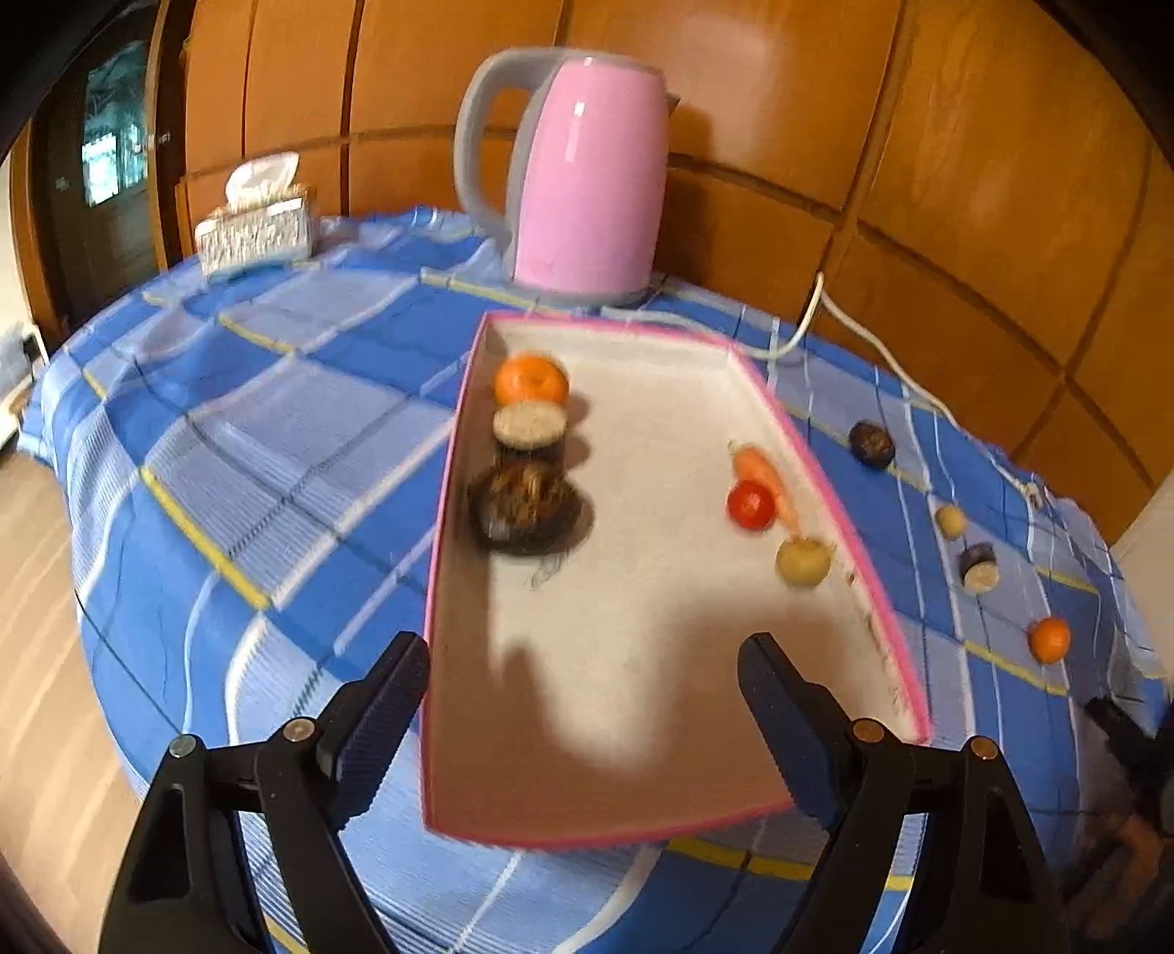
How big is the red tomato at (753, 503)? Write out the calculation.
Actual size ≈ 2.4 cm
Endpoints: (739, 528), (764, 487)
Size in pixels = sqrt((764 - 739)^2 + (528 - 487)^2) = 48 px
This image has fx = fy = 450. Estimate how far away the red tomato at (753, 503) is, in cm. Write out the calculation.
Distance = focal length * actual size / size in pixels = 450 * 2.4 / 48 = 22.5 cm
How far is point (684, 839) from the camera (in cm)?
12.4
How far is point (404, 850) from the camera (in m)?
0.115
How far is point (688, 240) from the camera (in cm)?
46.6
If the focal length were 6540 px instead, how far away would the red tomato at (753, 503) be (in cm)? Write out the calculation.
Distance = focal length * actual size / size in pixels = 6540 * 2.4 / 48 = 327.0 cm
